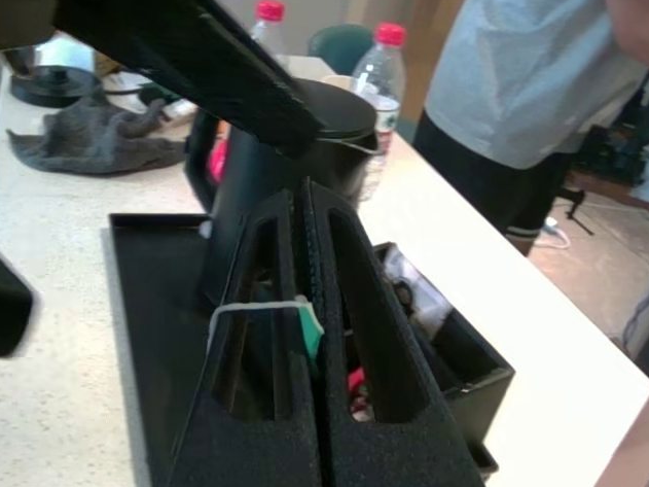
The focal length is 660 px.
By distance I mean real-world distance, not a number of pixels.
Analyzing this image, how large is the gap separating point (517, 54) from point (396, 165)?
0.378 metres

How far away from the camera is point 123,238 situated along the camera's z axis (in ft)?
2.171

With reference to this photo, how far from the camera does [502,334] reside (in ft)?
2.136

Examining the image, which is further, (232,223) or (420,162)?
(420,162)

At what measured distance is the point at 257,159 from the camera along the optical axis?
1.711 feet

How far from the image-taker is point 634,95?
127.8 centimetres

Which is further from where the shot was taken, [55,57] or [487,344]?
[55,57]

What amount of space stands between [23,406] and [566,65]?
101.9cm

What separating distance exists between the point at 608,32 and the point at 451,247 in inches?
22.62

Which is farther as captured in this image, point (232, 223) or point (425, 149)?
point (425, 149)

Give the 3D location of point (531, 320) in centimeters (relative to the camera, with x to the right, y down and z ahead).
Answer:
(19.9, 7.5, 67.7)

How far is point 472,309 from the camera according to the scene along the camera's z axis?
2.219ft

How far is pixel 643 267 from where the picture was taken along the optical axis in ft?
8.725

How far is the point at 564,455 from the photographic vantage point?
1.734ft

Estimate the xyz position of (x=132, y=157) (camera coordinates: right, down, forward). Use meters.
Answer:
(-0.228, -0.102, 0.767)

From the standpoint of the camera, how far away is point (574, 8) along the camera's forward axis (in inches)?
43.74

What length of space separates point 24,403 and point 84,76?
0.656m

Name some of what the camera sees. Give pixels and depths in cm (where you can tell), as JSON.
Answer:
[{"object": "kettle", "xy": [293, 162]}, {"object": "black tray", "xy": [149, 296], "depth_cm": 59.1}]
